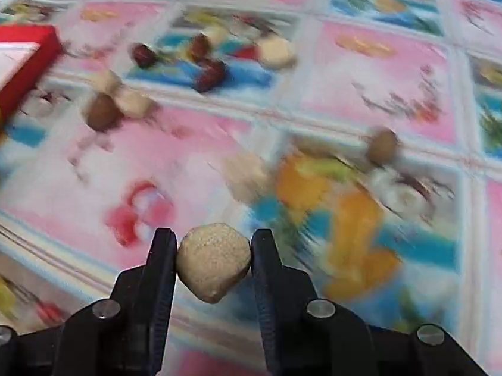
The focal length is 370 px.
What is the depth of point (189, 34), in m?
0.337
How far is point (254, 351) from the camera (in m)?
0.148
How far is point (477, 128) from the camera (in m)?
0.221
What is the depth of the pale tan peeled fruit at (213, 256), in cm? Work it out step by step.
True size: about 2.4 cm
Edge pixels: (185, 285), (238, 232)
Apparent size = sqrt((238 - 185)^2 + (285 - 232)^2) = 75 px
Distance from the camera = focal length * true size / apparent size = 370 * 2.4 / 75 = 11.8 cm
